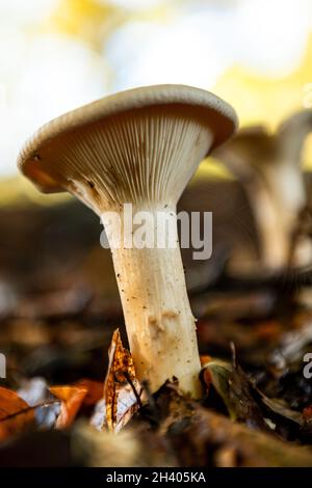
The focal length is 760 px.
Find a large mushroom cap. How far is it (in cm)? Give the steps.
Location: (103, 118)
Endpoints: (18, 162), (222, 100)
Apparent size = √((222 - 18)² + (162 - 100)²) = 213 px
Actual size ≈ 6.3 cm
Depth = focal length × actual size / apparent size = 760 × 6.3 / 213 = 22.5 cm
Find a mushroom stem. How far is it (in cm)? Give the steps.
Location: (156, 302)
Endpoints: (137, 209), (183, 389)
Apparent size = √((183 - 137)² + (389 - 209)²) = 186 px
Actual size ≈ 5.8 cm
Depth = focal length × actual size / apparent size = 760 × 5.8 / 186 = 23.7 cm
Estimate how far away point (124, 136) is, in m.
0.227
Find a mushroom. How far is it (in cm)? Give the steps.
Location: (150, 182)
Endpoints: (122, 95), (165, 378)
Apparent size = √((165 - 122)² + (378 - 95)²) = 286 px
Actual size ≈ 8.9 cm
Depth = focal length × actual size / apparent size = 760 × 8.9 / 286 = 23.7 cm
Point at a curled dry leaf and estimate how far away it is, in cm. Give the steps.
Location: (120, 385)
Endpoints: (118, 329), (120, 429)
Apparent size = √((120 - 118)² + (429 - 329)²) = 100 px
Actual size ≈ 3.0 cm
Depth = focal length × actual size / apparent size = 760 × 3.0 / 100 = 22.8 cm
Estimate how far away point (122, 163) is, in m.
0.233
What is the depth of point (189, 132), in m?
0.241
